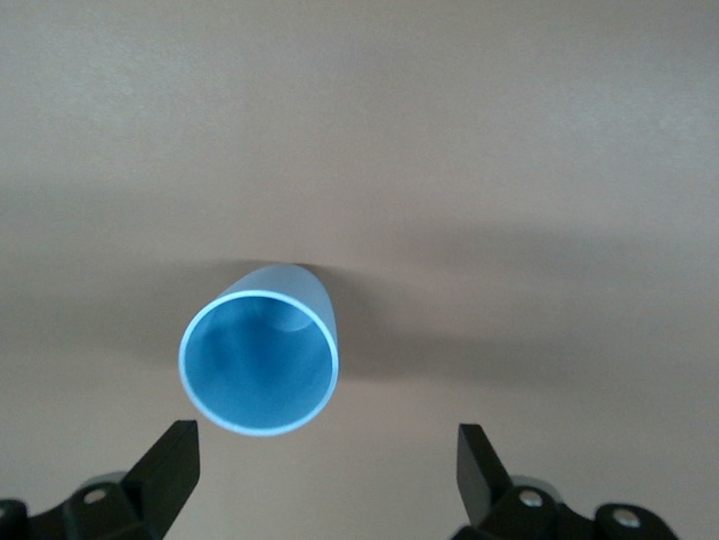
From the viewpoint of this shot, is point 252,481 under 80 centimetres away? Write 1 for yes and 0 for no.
1
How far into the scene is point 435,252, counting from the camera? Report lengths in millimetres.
306 millimetres
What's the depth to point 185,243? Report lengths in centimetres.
30.2 centimetres
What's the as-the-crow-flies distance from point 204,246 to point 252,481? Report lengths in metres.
0.194 metres
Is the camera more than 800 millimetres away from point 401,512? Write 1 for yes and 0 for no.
0
